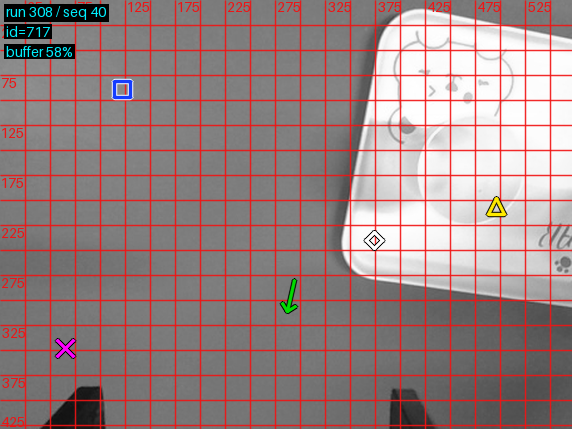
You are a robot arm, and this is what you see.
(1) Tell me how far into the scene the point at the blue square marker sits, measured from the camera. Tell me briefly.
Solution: The point at the blue square marker sits about 38.7 cm away.
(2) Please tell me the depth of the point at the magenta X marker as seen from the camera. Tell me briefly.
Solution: 41.5 cm or so.
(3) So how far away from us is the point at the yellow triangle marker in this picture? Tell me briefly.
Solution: 37.3 cm from the camera.
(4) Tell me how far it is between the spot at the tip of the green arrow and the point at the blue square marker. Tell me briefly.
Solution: Around 23.1 cm, point to point.
